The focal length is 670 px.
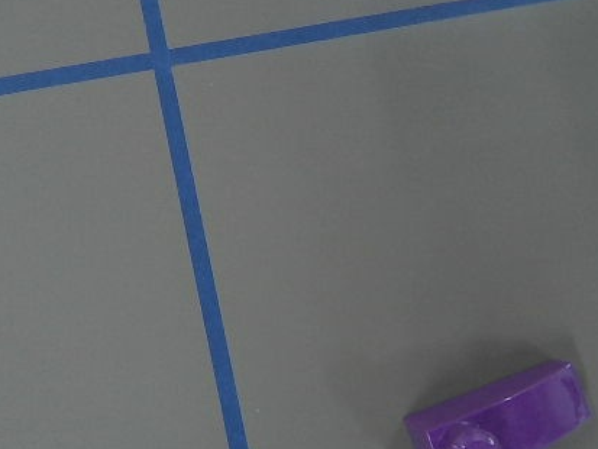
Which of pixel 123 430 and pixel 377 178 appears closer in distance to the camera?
pixel 123 430

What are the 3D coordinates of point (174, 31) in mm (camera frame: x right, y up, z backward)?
(-71, 110, -378)

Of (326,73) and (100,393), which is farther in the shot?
(326,73)

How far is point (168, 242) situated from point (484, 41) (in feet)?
0.719

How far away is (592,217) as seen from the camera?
40.1 centimetres

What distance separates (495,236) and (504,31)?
0.123 meters

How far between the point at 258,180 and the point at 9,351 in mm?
161

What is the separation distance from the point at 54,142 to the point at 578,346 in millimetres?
316

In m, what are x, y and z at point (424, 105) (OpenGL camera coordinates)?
(0.073, 0.069, -0.394)

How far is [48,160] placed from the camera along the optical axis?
0.362 metres

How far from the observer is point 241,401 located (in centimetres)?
36.4

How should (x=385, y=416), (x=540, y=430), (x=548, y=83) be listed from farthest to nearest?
(x=548, y=83) → (x=385, y=416) → (x=540, y=430)

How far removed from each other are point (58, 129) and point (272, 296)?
0.489ft

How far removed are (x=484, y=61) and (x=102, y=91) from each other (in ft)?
0.728

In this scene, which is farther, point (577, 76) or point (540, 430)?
point (577, 76)

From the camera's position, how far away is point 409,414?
0.376 m

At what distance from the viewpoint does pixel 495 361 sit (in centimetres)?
38.5

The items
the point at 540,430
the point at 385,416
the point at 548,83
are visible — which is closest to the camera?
the point at 540,430

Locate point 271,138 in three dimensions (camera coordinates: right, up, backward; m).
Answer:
(-0.016, 0.049, -0.380)

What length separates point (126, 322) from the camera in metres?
0.360

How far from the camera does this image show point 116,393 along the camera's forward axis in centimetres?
35.6

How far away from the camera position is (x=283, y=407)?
367mm

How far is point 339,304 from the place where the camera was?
0.376 m
